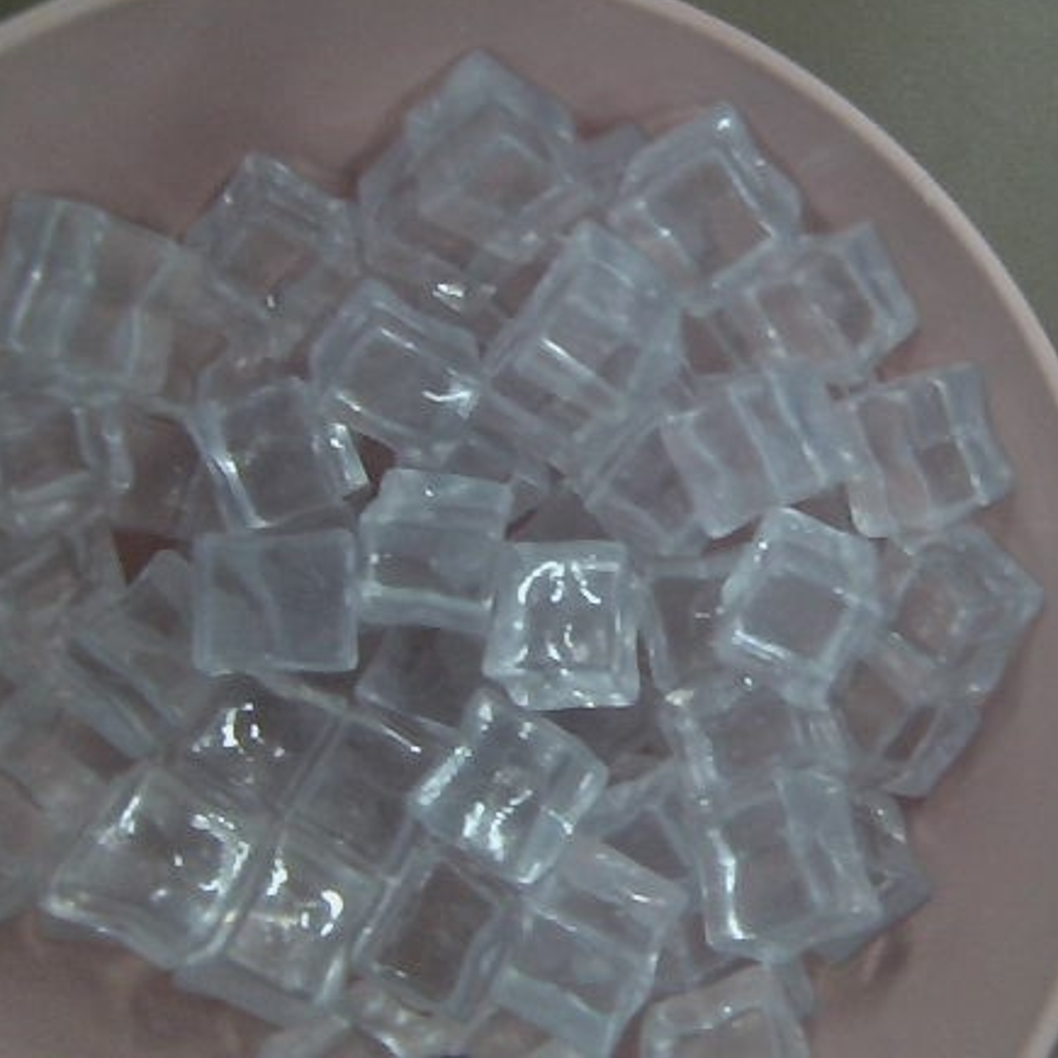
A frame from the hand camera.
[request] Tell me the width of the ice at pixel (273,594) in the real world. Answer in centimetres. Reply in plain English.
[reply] Approximately 2.5cm.
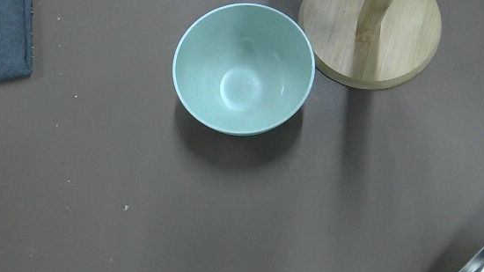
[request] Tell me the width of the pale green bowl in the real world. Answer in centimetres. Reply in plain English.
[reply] Approximately 13.1cm.
